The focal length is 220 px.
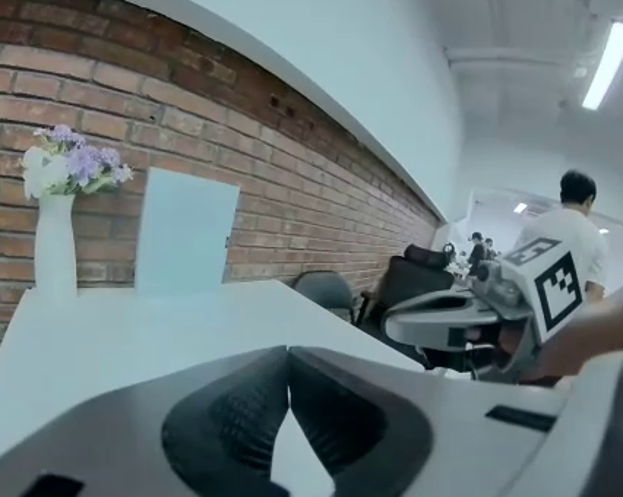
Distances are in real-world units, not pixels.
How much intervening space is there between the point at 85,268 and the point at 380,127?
118.8 cm

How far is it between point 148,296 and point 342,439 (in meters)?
0.58

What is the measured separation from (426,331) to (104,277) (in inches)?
26.17

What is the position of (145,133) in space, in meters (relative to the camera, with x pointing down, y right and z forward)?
(-0.277, -0.395, 0.406)

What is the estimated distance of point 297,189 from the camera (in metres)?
0.84

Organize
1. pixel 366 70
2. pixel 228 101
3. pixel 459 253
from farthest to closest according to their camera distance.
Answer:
pixel 459 253, pixel 366 70, pixel 228 101

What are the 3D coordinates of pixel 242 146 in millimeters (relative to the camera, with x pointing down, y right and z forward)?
(-313, -209, 615)

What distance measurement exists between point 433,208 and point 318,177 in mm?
1893

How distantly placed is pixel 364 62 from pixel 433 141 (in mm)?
1184

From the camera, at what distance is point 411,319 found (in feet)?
0.63

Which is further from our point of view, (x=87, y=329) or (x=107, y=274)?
(x=107, y=274)

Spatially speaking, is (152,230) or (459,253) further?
(459,253)

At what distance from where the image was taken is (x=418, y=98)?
3.911 ft

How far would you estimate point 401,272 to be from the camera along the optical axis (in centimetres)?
177.5

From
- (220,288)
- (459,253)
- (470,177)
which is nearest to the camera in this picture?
(220,288)

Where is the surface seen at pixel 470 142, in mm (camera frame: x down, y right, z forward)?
(-1558, 2444, 2822)

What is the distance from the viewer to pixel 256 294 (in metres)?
0.71

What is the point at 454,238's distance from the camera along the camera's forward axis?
10.910ft

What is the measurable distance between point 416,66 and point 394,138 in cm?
59.9

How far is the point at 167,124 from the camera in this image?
0.44 meters

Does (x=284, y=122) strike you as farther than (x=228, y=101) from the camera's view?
Yes

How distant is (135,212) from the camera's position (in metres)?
0.45

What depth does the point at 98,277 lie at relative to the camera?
409 mm
